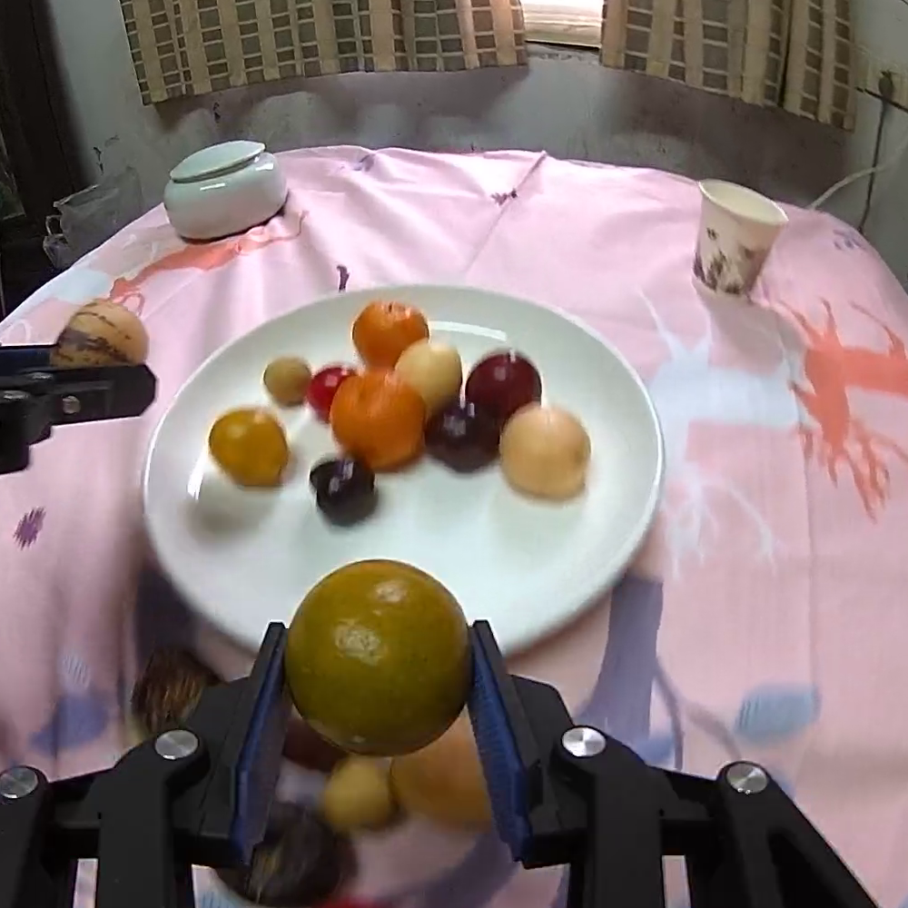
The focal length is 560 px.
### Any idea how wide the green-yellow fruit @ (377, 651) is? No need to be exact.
approximately 0.04 m

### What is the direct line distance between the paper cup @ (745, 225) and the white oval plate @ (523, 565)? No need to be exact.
approximately 0.30 m

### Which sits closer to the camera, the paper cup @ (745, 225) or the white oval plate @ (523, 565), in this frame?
the white oval plate

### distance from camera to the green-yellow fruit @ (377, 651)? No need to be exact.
approximately 0.10 m

